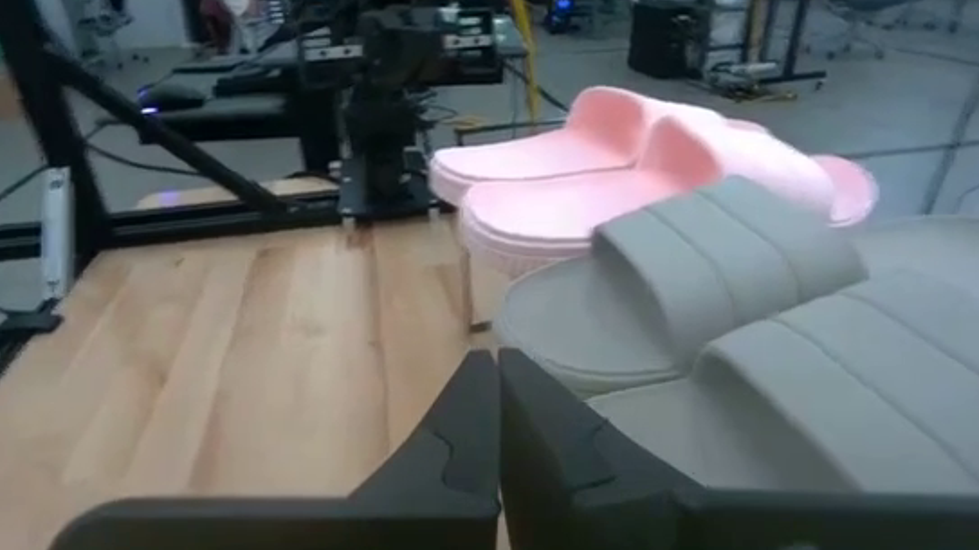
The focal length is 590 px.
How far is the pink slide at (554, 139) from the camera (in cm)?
38.8
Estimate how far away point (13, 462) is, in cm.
41.6
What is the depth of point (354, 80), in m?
0.52
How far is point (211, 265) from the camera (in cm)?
66.1
